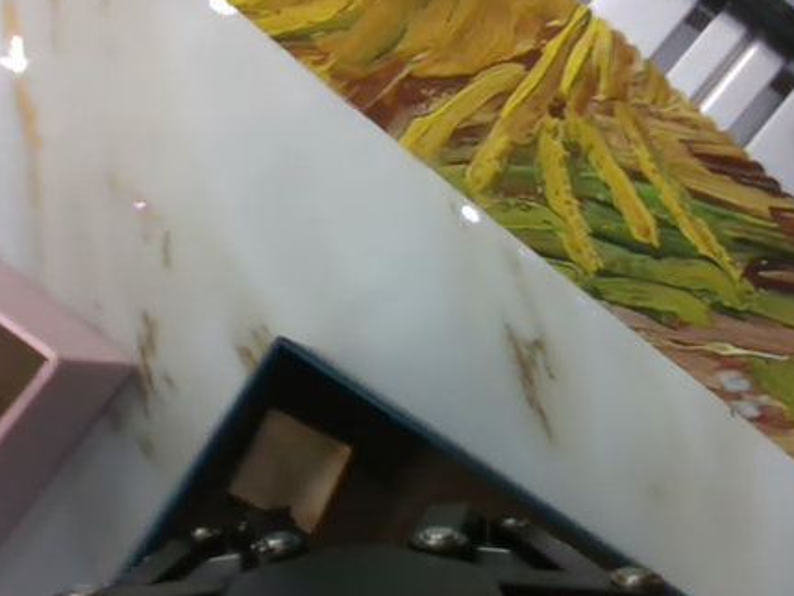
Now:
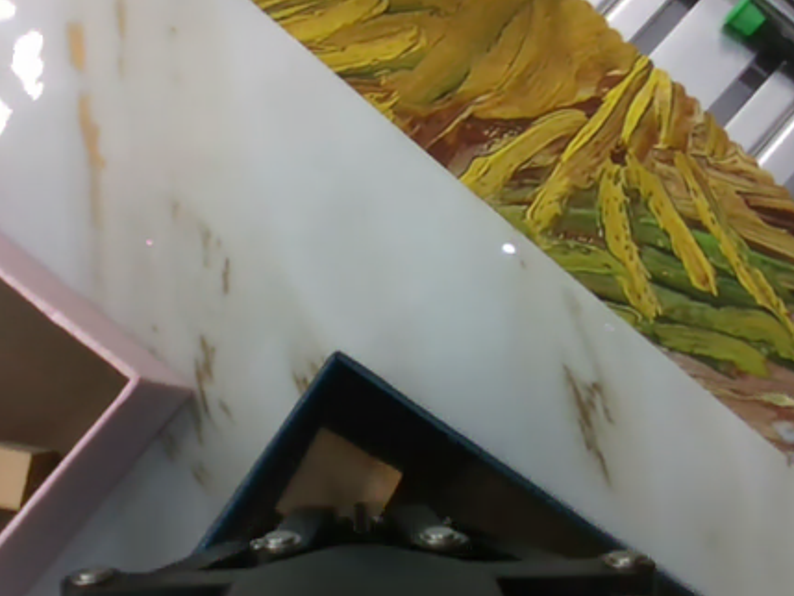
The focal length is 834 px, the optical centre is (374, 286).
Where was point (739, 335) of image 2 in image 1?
[681, 286]
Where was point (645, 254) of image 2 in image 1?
[585, 208]
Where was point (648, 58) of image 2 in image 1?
[587, 6]
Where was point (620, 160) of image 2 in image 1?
[559, 113]
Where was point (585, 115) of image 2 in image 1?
[524, 69]
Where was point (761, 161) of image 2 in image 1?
[704, 107]
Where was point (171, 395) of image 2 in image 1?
[107, 371]
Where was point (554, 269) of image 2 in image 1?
[494, 228]
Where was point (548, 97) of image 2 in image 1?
[487, 51]
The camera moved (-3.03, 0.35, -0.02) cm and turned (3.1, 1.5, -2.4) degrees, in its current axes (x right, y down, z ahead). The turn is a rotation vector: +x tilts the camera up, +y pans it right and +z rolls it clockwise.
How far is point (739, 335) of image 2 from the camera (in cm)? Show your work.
Same point in image 1: (681, 286)
Lens distortion: small
Without the rotation = (681, 286) rotated by (-3.1, -1.5, 2.4) degrees = (656, 343)
Disparity in x = 656 − 739 = -83 px
Pixels from centre = 656 − 374 = 282 px
Depth = (focal length × move right − pixels from centre × move ahead) / disparity = (834 × (-3.03) − 282 × (-0.02)) / (-83) = (-2527.02 − (-5.64)) / (-83) = -2521.38 / (-83) = 30.4 cm
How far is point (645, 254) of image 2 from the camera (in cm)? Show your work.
Same point in image 1: (585, 208)
Lens distortion: small
Without the rotation = (585, 208) rotated by (-3.1, -1.5, 2.4) degrees = (563, 262)
Disparity in x = 563 − 645 = -82 px
Pixels from centre = 563 − 374 = 189 px
Depth = (focal length × move right − pixels from centre × move ahead) / disparity = (834 × (-3.03) − 189 × (-0.02)) / (-82) = (-2527.02 − (-3.78)) / (-82) = -2523.24 / (-82) = 30.8 cm
